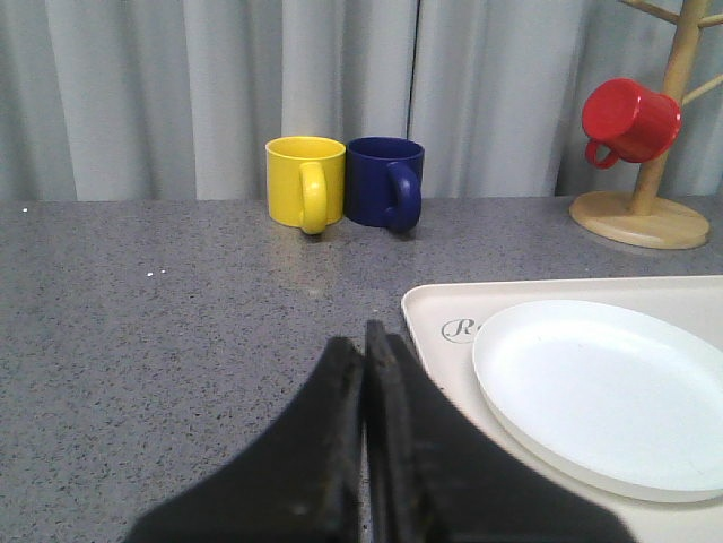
[request] how far is it the spot at (424, 483) to the spot at (269, 217)
Report lengths in inches. No need to be exact.
[reply] Roughly 23 inches in a straight line.
[request] Who is nearer to the camera, the spot at (649, 178) or the spot at (340, 328)?
[reply] Pretty sure it's the spot at (340, 328).
[request] At what distance from the camera does the spot at (522, 307) appear in inches? No need to be exact.
[reply] Around 18 inches.
[request] What depth does the camera see the spot at (615, 462) at in inches? No need to be exact.
[reply] Looks like 13 inches.
[request] Estimate depth: the spot at (116, 57). Report lengths in inches. No need to be exact.
[reply] It's roughly 24 inches from the lens.
[request] What's the distance from my viewpoint to the spot at (269, 217) in inches? No need to be exact.
[reply] It's about 25 inches away.
[request] Find the real distance, not the image one, between the spot at (522, 307) and the spot at (649, 178). Report lengths in inches. No need to be exact.
[reply] About 12 inches.
[request] Guess how far the spot at (424, 483) is from the lens. Report lengths in inches. No need to be exact.
[reply] It's 3 inches away.
